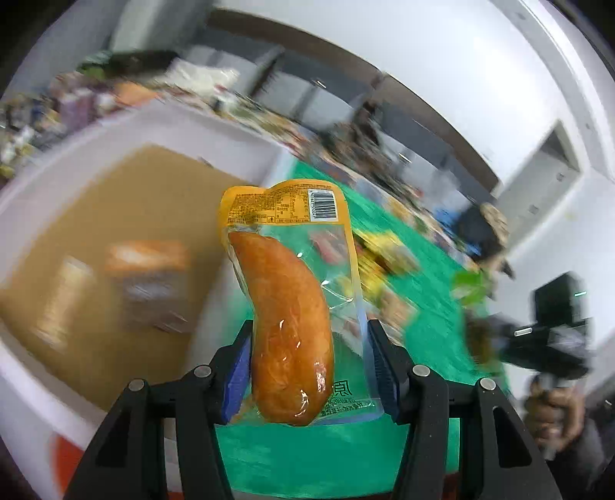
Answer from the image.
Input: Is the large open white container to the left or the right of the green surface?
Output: Left
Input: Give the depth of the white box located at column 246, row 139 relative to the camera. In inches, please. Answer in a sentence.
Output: The white box located at column 246, row 139 sits about 15.1 in away.
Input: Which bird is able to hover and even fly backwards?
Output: The hummingbird
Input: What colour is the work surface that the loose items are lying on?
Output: The loose items are lying on a green surface.
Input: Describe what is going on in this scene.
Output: A black gripper is holding up a clear plastic pack in front of the camera. Behind it are an open bin with a few items inside and a surface with more packaged goods. On the right, a person's hand is holding another dark device, and many assorted items are lined up in the background.
